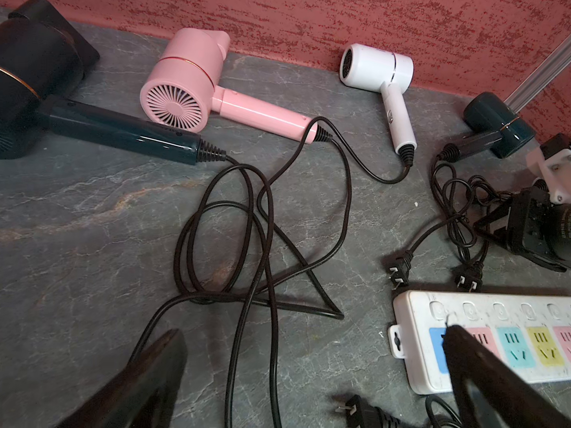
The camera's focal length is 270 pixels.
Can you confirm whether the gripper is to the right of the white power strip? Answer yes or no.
No
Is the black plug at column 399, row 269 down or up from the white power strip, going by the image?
Up
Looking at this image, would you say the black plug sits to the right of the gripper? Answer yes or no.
Yes
